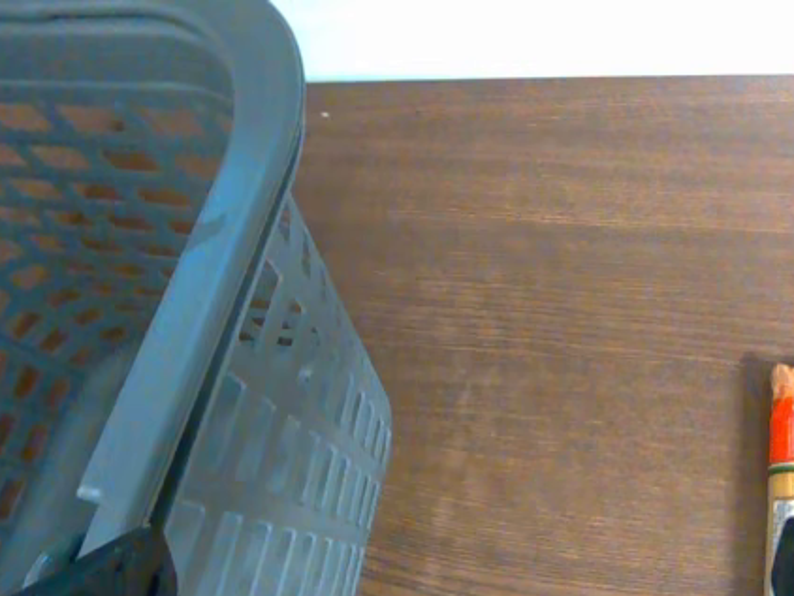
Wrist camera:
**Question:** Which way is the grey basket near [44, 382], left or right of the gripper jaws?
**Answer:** left

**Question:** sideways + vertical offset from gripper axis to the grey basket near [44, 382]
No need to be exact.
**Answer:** left: 12 inches, then down: 5 inches

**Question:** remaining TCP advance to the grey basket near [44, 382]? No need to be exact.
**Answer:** 11 inches

